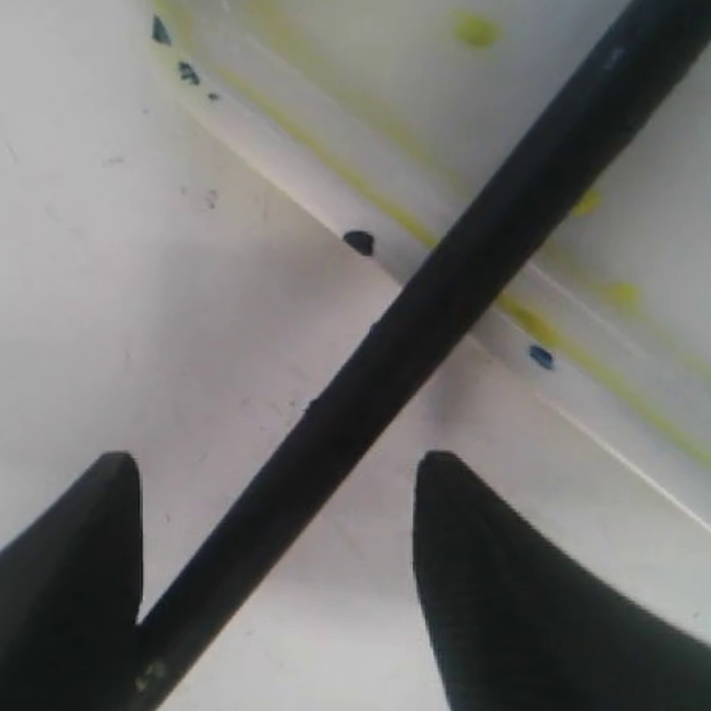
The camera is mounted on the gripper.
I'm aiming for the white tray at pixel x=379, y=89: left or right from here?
Right
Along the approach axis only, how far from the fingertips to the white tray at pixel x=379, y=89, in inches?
1.5 in
